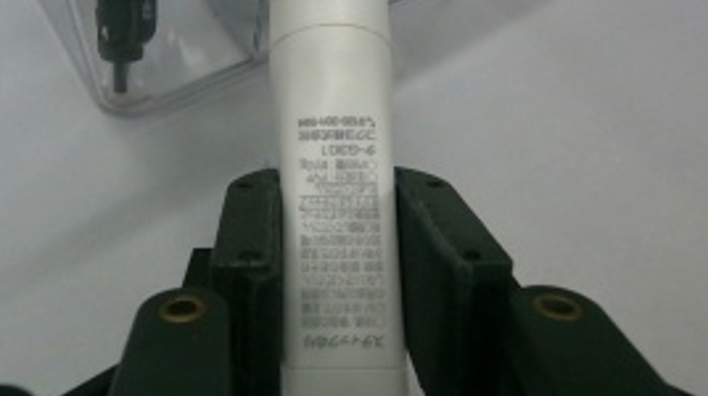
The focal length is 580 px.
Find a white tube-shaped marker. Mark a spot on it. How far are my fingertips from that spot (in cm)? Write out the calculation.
Where the fingertips would meet: pixel (336, 215), depth: about 11.4 cm
White tube-shaped marker: pixel (336, 188), depth: about 8.0 cm
Ahead = object depth - fingertip depth = 8.0 - 11.4 = -3.4 cm
Right of the fingertips: about -0.3 cm
Down from the fingertips: about -0.6 cm
Distance = sqrt(ahead^2 + right^2 + down^2) = sqrt((-3.4)^2 + (-0.3)^2 + (-0.6)^2) = 3.5 cm
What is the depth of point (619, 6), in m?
0.189
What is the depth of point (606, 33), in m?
0.183
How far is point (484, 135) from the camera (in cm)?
15.9
